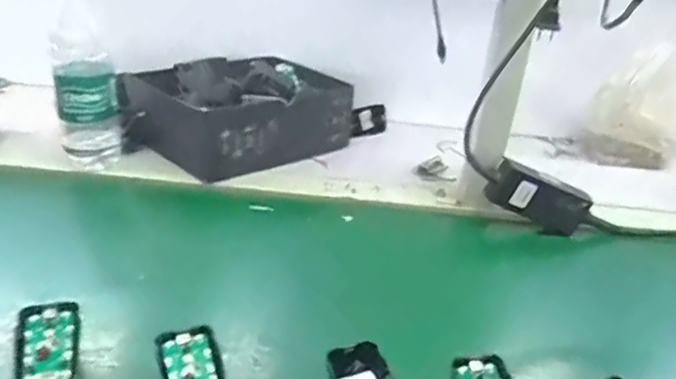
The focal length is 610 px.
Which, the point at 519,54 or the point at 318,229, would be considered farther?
the point at 318,229

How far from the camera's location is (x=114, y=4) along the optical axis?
1403 mm

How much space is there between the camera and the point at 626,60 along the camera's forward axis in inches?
32.79

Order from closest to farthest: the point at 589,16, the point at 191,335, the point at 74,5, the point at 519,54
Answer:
the point at 191,335, the point at 519,54, the point at 589,16, the point at 74,5

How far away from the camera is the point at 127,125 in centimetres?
81.4

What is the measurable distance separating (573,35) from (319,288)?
19.38 inches

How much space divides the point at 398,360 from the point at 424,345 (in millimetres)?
38

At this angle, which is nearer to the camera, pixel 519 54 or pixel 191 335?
pixel 191 335

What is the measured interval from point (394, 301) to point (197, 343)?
32.8cm

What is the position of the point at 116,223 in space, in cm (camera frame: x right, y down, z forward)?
(-26.3, 4.0, 72.7)

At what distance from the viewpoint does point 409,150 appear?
1063mm

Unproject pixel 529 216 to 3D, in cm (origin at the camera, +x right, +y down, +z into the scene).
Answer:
(22.6, 3.2, 71.7)

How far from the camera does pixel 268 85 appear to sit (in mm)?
850

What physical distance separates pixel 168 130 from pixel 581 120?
25.34 inches

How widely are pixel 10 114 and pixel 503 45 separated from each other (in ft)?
2.31

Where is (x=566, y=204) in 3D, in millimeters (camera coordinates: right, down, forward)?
(260, 17, 697)

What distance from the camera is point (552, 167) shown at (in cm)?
93.2

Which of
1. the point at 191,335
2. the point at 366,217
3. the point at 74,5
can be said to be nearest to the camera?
the point at 191,335

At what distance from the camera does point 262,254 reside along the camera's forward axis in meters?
0.72

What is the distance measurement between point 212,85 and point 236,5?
58.1cm

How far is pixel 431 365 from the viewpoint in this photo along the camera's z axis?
2.432ft

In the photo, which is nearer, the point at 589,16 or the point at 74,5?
the point at 589,16

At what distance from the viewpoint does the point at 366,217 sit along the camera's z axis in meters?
0.70
